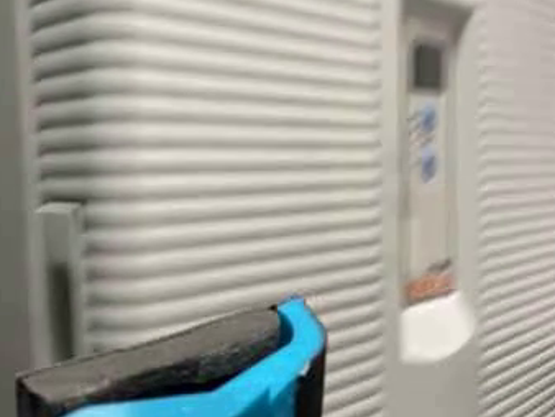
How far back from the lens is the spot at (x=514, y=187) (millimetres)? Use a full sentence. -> Seen from the camera, the spot at (x=514, y=187) lies at a depth of 400 millimetres.
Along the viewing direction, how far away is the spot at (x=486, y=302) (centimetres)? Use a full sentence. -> Seen from the camera, the spot at (x=486, y=302) lies at a depth of 37.7 centimetres.
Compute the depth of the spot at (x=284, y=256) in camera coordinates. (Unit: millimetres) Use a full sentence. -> The spot at (x=284, y=256) lies at roughly 261 millimetres from the camera.
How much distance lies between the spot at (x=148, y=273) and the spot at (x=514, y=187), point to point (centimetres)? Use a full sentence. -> The actual distance between the spot at (x=148, y=273) and the spot at (x=514, y=187) is close to 24.5 centimetres.
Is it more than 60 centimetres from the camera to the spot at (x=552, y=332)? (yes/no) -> No
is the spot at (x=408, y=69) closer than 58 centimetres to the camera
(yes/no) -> Yes
